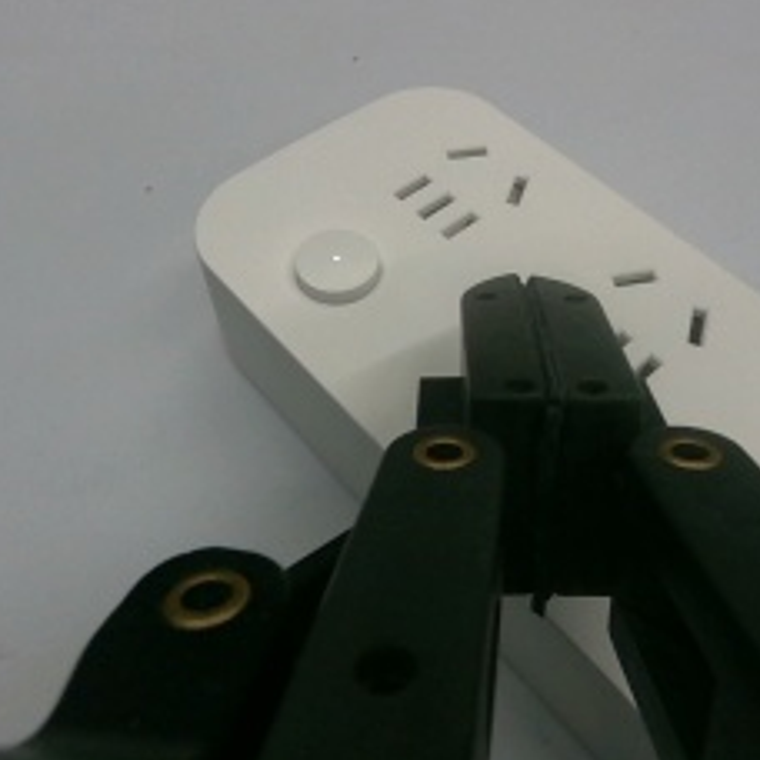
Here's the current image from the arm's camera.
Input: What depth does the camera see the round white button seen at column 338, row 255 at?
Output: roughly 12.1 cm
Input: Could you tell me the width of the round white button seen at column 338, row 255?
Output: roughly 1.4 cm
